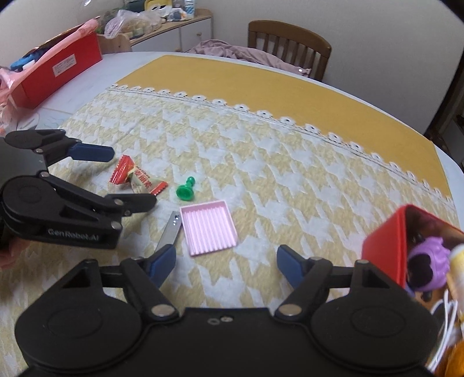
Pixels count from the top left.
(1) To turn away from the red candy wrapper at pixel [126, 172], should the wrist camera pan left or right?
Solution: right
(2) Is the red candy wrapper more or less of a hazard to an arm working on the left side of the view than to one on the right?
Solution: more
